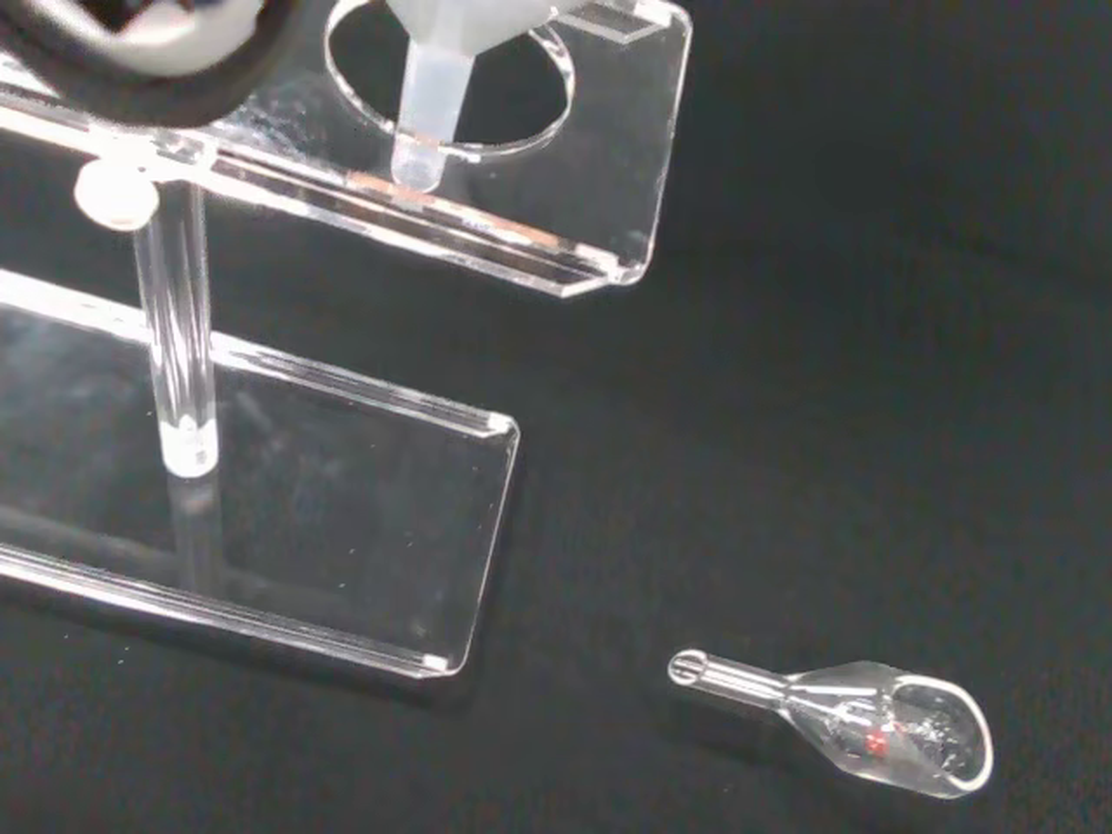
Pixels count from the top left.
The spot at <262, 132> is 18.4 centimetres above the table.
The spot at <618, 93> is 18.6 centimetres above the table.
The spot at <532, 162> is 18.5 centimetres above the table.
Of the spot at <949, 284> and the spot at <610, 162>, the spot at <610, 162> is higher.
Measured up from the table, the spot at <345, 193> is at 18.2 centimetres.
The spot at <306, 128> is 18.4 centimetres above the table.
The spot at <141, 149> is 17.4 centimetres above the table.
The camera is 31.7 centimetres above the table.
